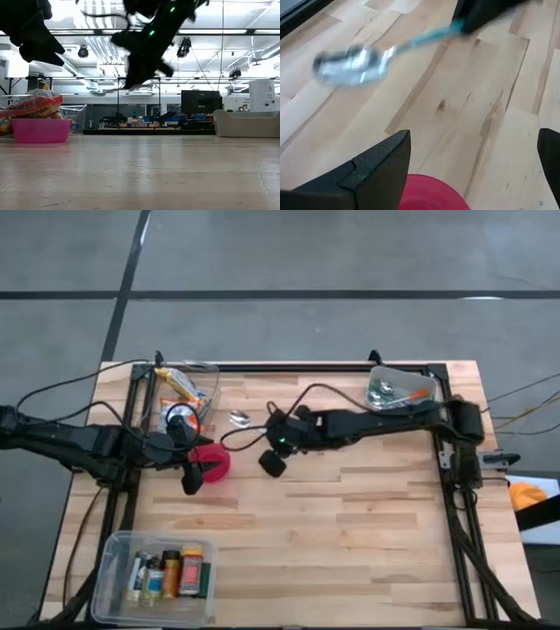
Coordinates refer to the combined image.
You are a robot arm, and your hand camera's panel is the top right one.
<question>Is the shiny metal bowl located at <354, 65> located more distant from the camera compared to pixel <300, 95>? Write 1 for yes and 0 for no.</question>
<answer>0</answer>
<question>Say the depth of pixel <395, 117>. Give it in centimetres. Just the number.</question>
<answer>32</answer>
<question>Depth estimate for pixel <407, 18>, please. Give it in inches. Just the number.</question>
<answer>17</answer>
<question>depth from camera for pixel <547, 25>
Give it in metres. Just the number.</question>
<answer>0.42</answer>
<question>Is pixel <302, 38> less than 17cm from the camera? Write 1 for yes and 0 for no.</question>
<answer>0</answer>
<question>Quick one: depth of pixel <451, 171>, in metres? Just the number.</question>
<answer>0.27</answer>
